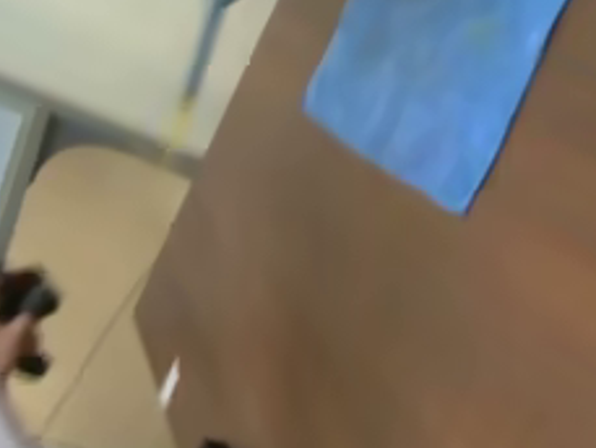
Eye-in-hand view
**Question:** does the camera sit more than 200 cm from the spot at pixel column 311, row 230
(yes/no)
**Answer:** No.

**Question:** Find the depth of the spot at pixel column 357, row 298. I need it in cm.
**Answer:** 57.8

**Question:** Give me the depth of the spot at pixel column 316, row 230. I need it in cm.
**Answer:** 66.7

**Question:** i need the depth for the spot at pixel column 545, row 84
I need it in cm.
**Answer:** 47.5

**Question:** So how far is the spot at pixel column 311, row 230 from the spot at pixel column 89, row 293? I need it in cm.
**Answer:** 108.1

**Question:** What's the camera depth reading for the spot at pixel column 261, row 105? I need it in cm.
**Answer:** 87.1

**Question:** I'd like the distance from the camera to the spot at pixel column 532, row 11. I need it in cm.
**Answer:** 50.3

